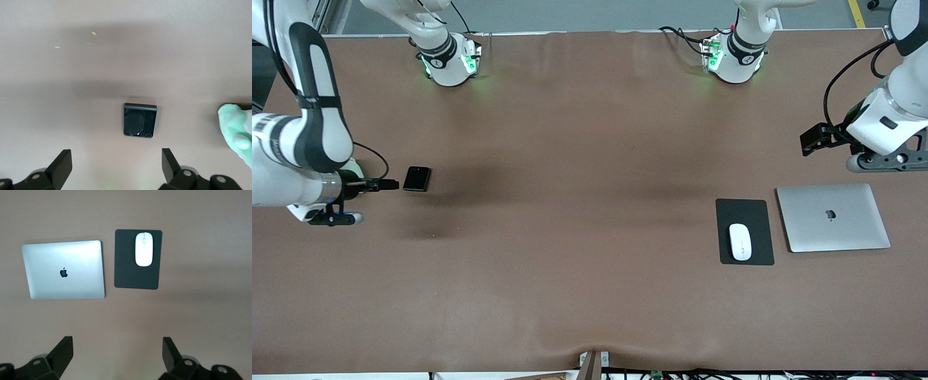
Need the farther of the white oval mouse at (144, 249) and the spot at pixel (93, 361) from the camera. the spot at pixel (93, 361)
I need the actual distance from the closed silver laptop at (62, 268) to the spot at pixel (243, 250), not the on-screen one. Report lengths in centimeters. about 64.5cm
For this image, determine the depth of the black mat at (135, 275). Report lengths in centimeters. about 56.6cm
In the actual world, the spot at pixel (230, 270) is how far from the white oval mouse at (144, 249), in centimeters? about 31.2cm
